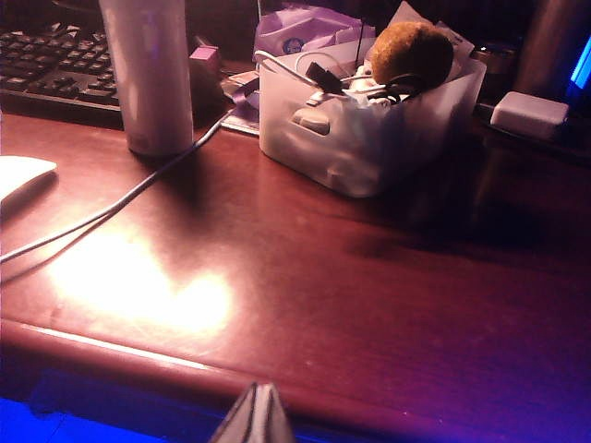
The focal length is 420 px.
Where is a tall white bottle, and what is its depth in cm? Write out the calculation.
Pixel: (149, 75)
Edges: (116, 79), (189, 74)
Size in pixels = √((189 - 116)² + (79 - 74)²) = 73 px
Real size ≈ 6.3 cm
Distance = focal length × real size / size in pixels = 420 × 6.3 / 73 = 36.2 cm
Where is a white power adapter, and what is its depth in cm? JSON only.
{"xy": [528, 113], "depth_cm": 50.6}
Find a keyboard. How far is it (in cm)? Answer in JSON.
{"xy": [55, 65], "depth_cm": 51.5}
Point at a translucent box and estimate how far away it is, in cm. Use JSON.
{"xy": [355, 138], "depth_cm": 35.0}
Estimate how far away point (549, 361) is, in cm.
24.8
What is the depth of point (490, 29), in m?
0.68
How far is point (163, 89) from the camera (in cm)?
37.8
